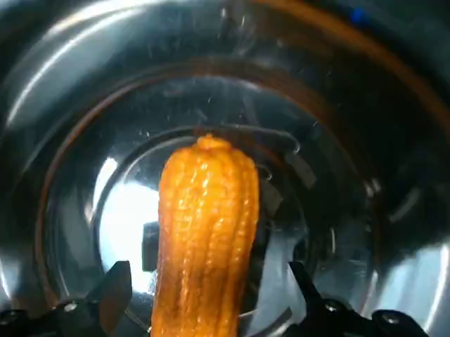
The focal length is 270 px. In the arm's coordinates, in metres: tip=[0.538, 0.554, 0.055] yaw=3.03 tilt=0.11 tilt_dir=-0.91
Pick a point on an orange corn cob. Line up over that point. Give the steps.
Orange corn cob: pixel (205, 227)
Where the gripper would land: (211, 264)
Error right in the image ≈ 0.002 m
Error up in the image ≈ 0.029 m
Image right, in the arm's axes = (cos(yaw), sin(yaw)) = (cos(3.03), sin(3.03)) = (-0.994, 0.111)
Image up, in the arm's axes = (-sin(yaw), cos(yaw)) = (-0.111, -0.994)
Move = error right × image right + error up × image up = 0.002 × (-0.994, 0.111) + 0.029 × (-0.111, -0.994) = (-0.005, -0.029) m
Goal = tip + move = (0.538, 0.554) + (-0.005, -0.029) = (0.533, 0.525) m
Distance to move = √((-0.005)² + (-0.029)²) = 0.029 m
Lined up before the move (within 0.02 m)? 0.029 ≥ 0.02, so no
